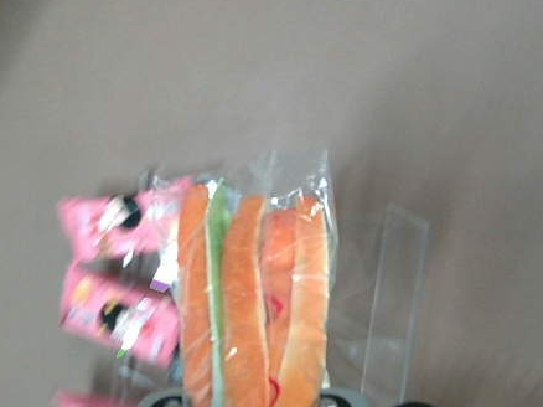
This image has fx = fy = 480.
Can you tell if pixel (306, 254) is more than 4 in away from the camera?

yes

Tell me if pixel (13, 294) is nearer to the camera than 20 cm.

no

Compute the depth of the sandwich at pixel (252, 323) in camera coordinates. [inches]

4.8 in or so.

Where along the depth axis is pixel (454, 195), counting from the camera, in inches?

17.3 in or so.

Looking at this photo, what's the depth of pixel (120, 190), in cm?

47.2 cm from the camera.

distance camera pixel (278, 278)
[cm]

Somewhere near 13.1 cm.

